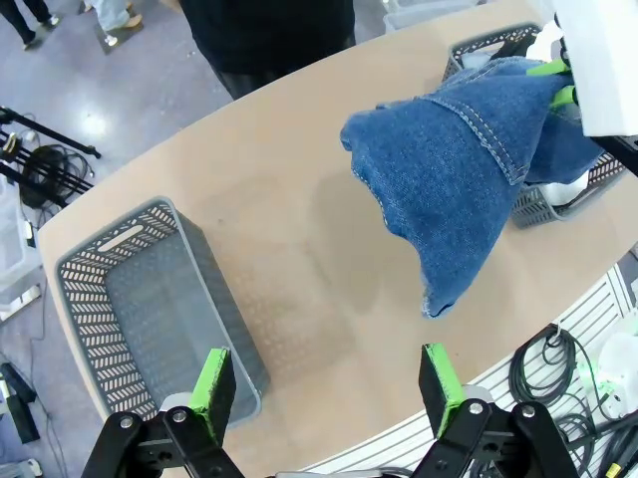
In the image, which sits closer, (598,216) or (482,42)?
(482,42)

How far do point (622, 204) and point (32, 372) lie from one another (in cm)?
236.8

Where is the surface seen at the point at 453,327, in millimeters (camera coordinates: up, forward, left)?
(-133, 515, -207)

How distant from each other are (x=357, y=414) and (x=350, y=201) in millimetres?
328

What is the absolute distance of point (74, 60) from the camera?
1.687 meters

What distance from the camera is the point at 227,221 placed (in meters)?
0.557

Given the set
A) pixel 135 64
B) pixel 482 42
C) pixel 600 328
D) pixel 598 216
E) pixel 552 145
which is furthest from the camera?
pixel 135 64

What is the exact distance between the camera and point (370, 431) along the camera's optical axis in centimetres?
49.5

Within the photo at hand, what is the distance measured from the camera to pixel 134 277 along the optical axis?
0.544 metres

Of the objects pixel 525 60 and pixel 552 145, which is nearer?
pixel 525 60

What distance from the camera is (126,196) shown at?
574mm

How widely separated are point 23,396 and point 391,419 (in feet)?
6.113

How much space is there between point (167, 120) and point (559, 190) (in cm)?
161.8

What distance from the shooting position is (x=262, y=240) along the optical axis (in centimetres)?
54.9

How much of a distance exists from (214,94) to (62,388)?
1623 millimetres

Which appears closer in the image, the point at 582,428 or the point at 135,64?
the point at 582,428

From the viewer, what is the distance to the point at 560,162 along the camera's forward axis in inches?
8.90

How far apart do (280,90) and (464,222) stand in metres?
0.502

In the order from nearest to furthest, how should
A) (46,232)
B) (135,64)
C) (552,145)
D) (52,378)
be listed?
(552,145), (46,232), (52,378), (135,64)

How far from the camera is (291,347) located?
52.2 cm

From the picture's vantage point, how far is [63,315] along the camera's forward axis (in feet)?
1.780

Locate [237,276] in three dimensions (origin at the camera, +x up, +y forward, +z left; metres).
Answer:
(-0.056, 0.543, 0.123)

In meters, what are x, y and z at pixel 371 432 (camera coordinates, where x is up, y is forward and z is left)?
(-0.295, 0.495, -0.082)
